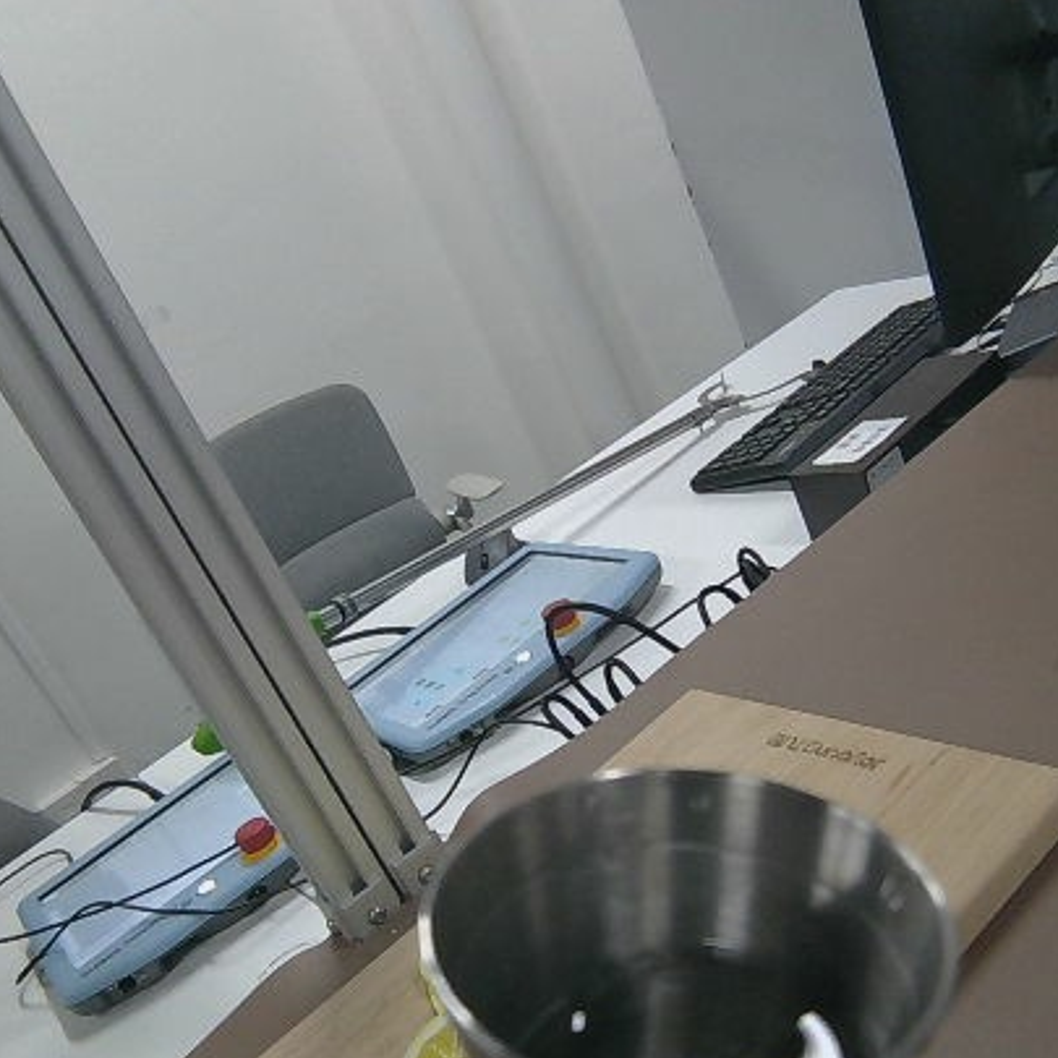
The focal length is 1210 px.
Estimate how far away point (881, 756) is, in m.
0.551
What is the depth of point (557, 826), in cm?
20.8
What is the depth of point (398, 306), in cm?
274.4
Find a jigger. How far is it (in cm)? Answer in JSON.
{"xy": [690, 970], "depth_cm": 21.0}
